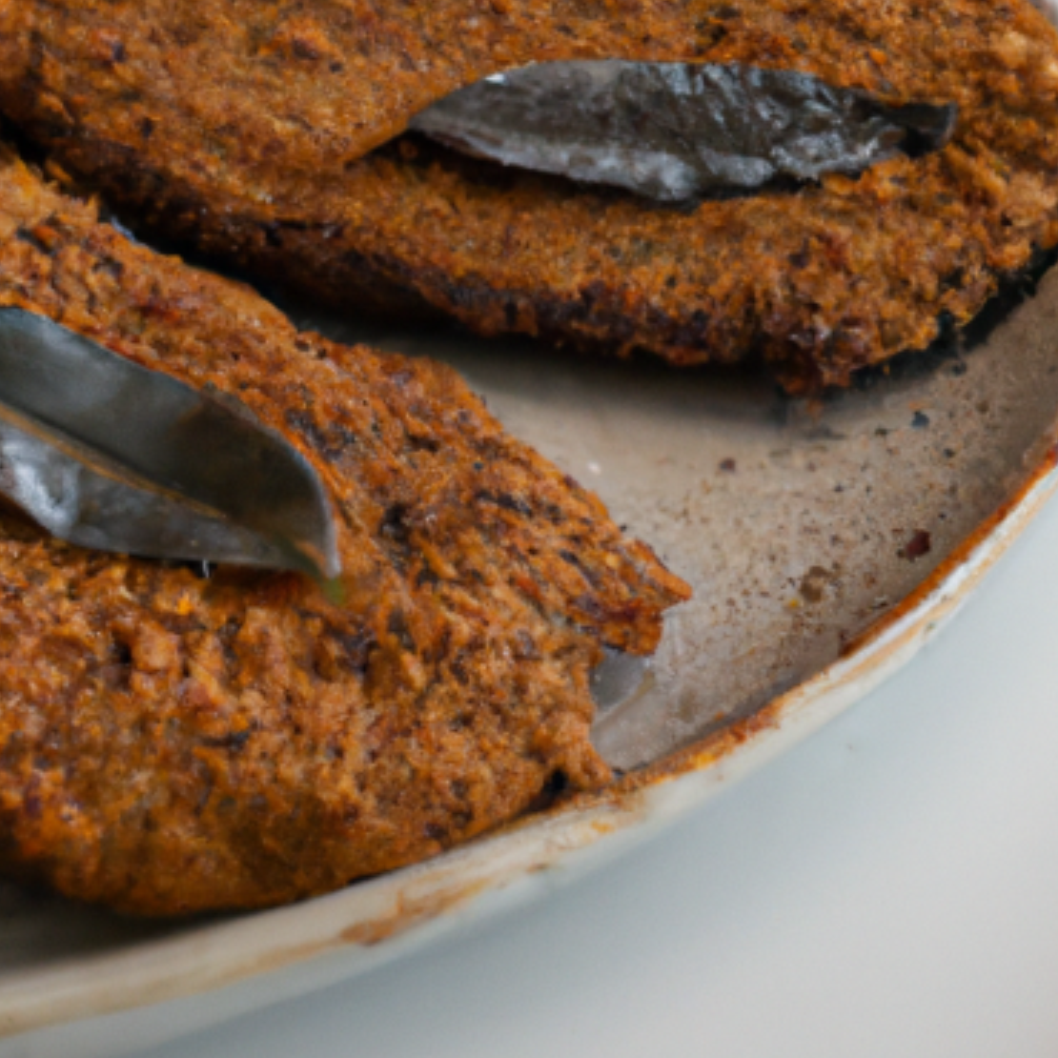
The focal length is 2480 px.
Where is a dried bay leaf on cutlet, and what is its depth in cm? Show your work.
Position in the image: (679, 124)
Endpoints: (416, 118), (947, 135)
Size in the image = √((947 - 416)² + (135 - 118)²) = 531 px
Real size ≈ 6.8 cm
Depth = focal length · real size / size in the image = 2480 · 6.8 / 531 = 31.8 cm
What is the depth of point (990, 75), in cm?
32.2
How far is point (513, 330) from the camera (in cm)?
31.5
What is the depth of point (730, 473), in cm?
30.6
